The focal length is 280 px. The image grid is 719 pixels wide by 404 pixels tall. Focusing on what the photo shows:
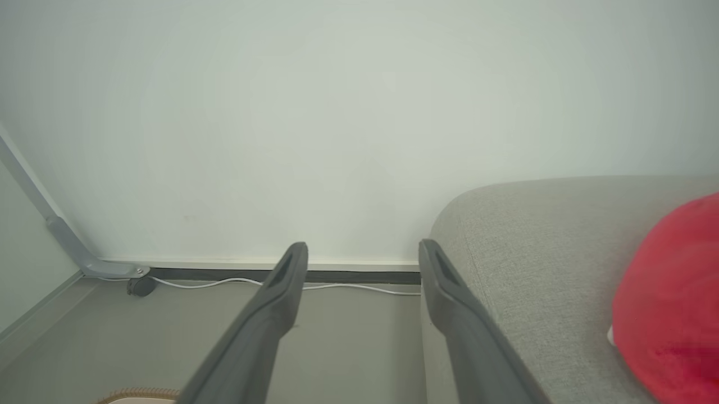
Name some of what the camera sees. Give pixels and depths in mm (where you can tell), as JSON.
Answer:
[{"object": "pale skirting board", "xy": [253, 262], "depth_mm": 777}, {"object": "plain off-white wall", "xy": [359, 113], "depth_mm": 522}, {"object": "grey metal bar", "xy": [62, 238], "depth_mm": 744}, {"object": "small dark caster", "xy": [141, 286], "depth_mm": 793}, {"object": "thin white cable", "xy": [224, 281]}]

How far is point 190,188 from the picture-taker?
0.666m

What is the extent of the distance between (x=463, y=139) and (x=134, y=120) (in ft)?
2.252

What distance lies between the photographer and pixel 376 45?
456 mm

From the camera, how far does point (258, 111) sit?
1.782ft

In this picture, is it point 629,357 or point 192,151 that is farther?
point 192,151

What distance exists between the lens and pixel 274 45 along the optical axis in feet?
1.550

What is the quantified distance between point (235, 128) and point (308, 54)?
213 millimetres

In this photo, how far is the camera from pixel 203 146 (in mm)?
599

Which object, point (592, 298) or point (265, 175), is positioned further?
point (265, 175)

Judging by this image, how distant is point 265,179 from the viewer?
0.628 metres

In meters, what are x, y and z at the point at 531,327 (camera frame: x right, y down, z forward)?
(0.131, 0.078, 0.201)

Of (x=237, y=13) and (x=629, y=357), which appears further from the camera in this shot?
(x=237, y=13)

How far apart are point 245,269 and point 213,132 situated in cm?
38.7

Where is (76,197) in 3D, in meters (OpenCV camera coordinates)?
(-0.756, -0.068, 0.720)

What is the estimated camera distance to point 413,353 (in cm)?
58.3

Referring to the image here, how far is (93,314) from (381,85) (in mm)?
974

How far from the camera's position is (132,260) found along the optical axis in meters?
0.832
